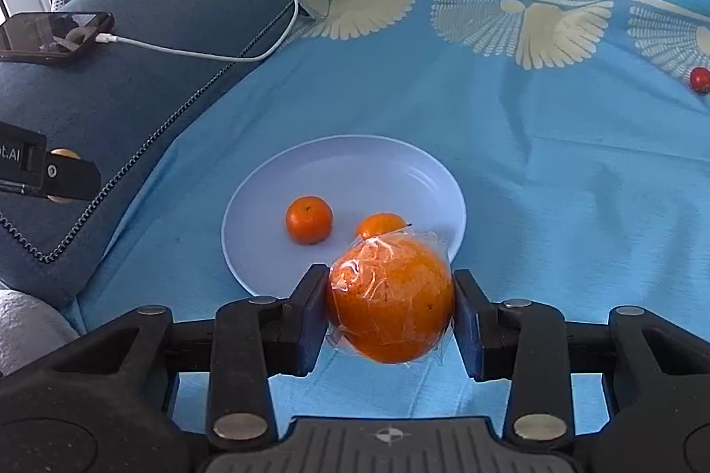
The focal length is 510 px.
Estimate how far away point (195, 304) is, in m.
0.374
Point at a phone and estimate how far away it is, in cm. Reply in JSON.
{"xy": [32, 37], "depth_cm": 40.4}
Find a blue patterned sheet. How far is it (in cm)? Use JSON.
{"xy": [609, 184], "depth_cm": 43.7}
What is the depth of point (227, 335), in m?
0.083
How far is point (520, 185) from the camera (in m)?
0.449
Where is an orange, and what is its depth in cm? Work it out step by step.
Position in the image: (391, 288)
Edges: (347, 252), (436, 341)
Span in pixels = sqrt((436 - 347)^2 + (341 - 252)^2) = 126 px
Physical span: about 3.2 cm
Distance from the camera = focal length * physical span / span in pixels = 510 * 3.2 / 126 = 13.0 cm
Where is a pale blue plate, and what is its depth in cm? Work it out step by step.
Position in the image: (364, 174)
Edges: (221, 234), (458, 186)
Span in pixels = sqrt((458 - 221)^2 + (234 - 186)^2) = 242 px
Physical span: about 20.0 cm
Distance from the camera = focal length * physical span / span in pixels = 510 * 20.0 / 242 = 42.1 cm
